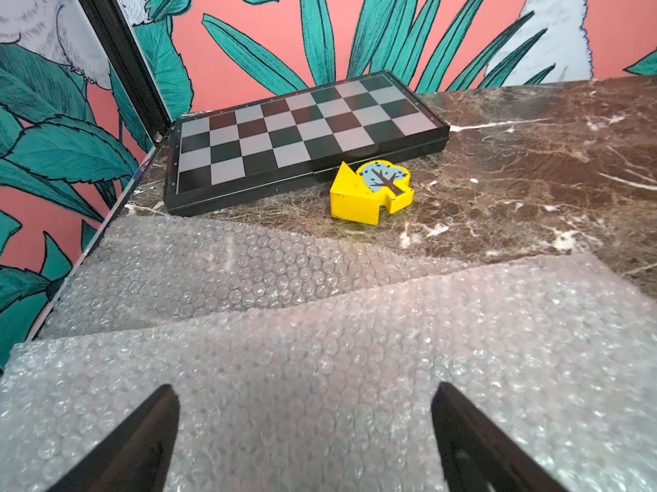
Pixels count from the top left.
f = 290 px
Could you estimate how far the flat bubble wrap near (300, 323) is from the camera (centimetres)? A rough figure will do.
20 centimetres
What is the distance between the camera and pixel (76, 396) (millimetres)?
166 millimetres
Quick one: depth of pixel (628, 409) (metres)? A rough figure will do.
0.17 metres
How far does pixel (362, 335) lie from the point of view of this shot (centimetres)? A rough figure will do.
19 centimetres
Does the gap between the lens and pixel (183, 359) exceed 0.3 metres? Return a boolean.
false
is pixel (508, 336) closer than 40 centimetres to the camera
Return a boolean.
true
